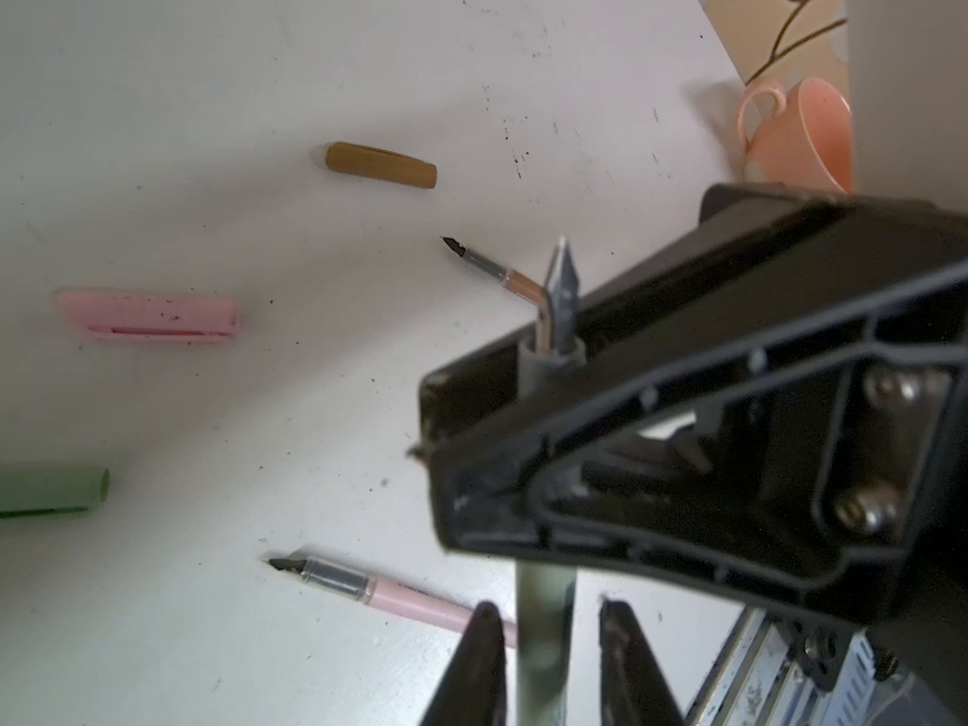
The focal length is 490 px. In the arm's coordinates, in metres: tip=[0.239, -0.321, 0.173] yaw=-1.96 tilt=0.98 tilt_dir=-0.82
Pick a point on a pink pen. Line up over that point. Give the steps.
Pink pen: pixel (375, 592)
Spot straight below the gripper: (551, 633)
Gap right in the picture ≈ 0.001 m
Gap up in the picture ≈ 0.002 m
Picture right, in the arm's axes = (cos(yaw), sin(yaw)) = (cos(-1.96), sin(-1.96)) = (-0.379, -0.925)
Picture up, in the arm's axes = (-sin(yaw), cos(yaw)) = (0.925, -0.379)
Move = gap right × picture right + gap up × picture up = 0.001 × (-0.379, -0.925) + 0.002 × (0.925, -0.379) = (0.001, -0.002) m
Goal = tip + move = (0.239, -0.321) + (0.001, -0.002) = (0.240, -0.323) m
Length of the move = √(0.001² + (-0.002)²) = 0.002 m
Lined up before the move (within 0.02 m)? 0.002 < 0.02, so yes
